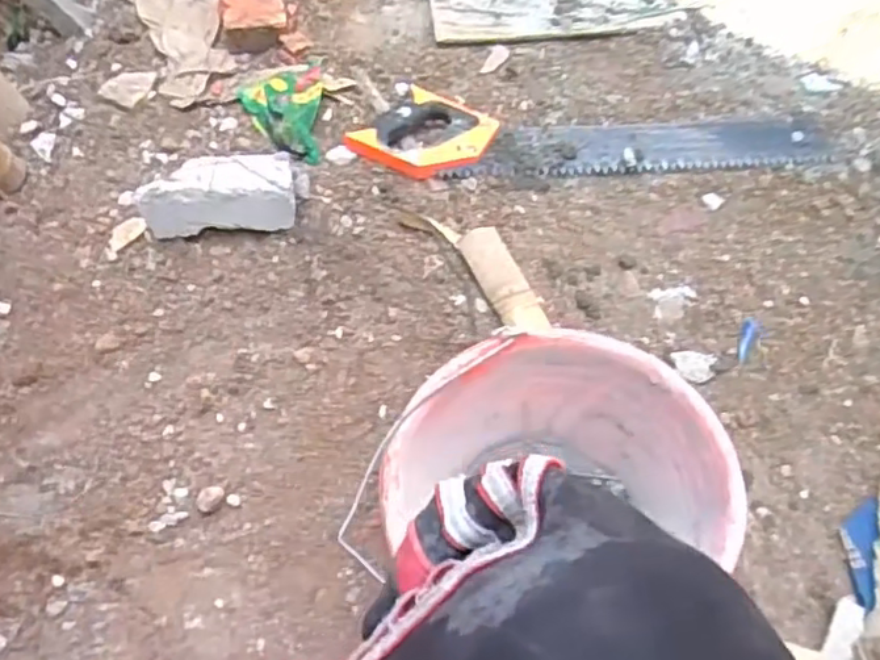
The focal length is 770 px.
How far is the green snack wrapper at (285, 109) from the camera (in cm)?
87.9
